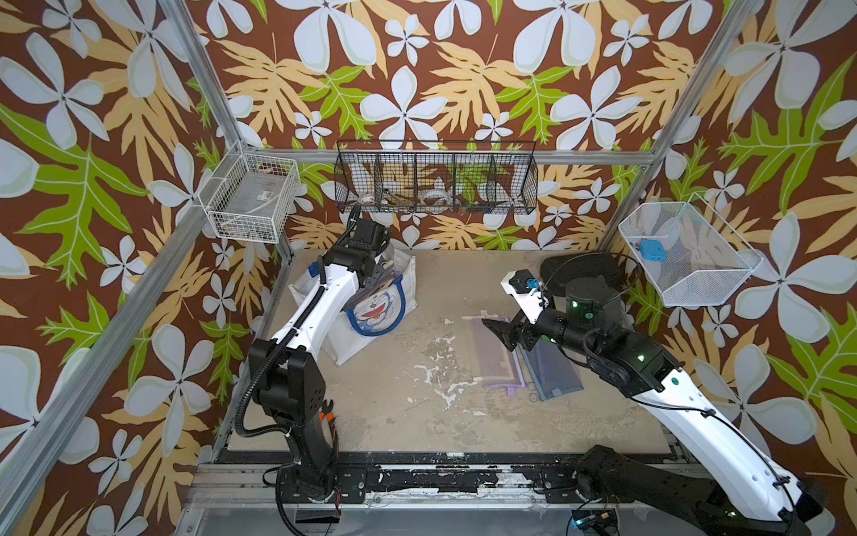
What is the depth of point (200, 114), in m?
0.799
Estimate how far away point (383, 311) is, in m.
0.960
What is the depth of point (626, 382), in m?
0.446
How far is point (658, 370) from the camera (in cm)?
44.3
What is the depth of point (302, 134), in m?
0.917
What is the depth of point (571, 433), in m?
0.835
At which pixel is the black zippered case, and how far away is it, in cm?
(607, 268), 110.4 cm
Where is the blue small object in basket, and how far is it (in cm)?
(653, 249), 87.6 cm
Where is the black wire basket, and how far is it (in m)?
(379, 176), 0.985 m
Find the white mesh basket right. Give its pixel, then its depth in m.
(703, 262), 0.803 m
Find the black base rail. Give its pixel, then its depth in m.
(548, 479), 0.762 m
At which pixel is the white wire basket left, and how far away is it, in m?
(244, 196), 0.876 m
